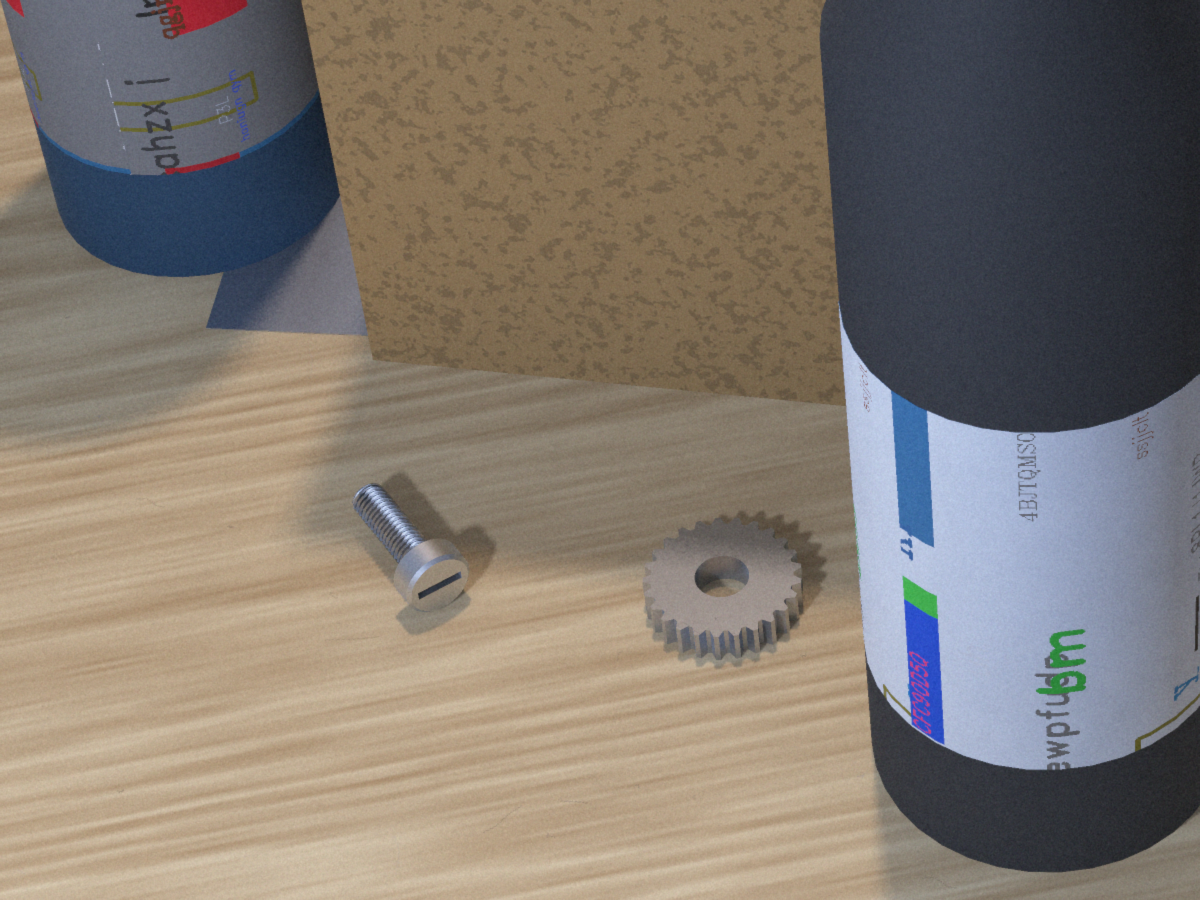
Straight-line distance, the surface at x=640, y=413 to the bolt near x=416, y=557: 8.8cm.
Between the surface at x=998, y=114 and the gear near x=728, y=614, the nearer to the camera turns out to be the surface at x=998, y=114.
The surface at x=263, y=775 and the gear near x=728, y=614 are 12.6cm apart.
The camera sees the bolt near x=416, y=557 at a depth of 100.4cm.
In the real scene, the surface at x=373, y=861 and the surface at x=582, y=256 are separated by 17.8cm, point to point.
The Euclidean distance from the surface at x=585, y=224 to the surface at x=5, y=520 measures 18.0cm.
